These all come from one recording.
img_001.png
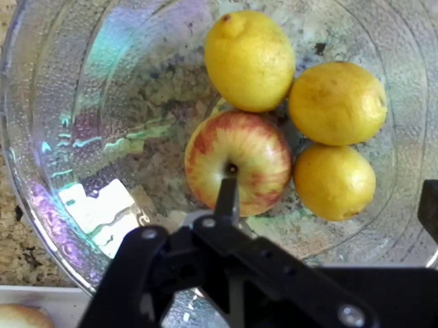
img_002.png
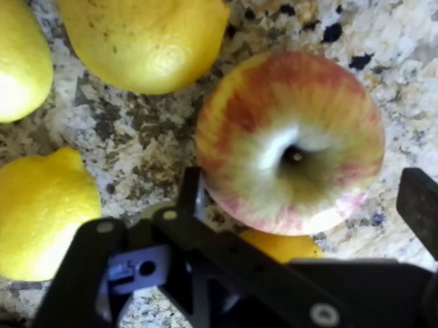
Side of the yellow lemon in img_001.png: right.
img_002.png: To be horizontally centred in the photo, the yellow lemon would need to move right.
